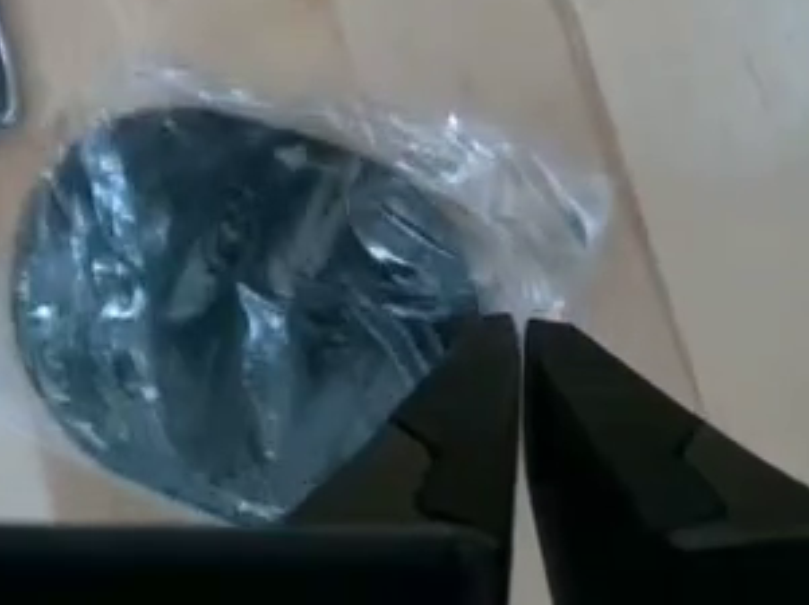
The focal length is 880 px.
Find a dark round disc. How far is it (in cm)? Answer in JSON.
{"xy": [240, 275], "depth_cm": 16.2}
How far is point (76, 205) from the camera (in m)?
0.171
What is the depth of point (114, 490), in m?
0.176
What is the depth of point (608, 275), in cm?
15.8
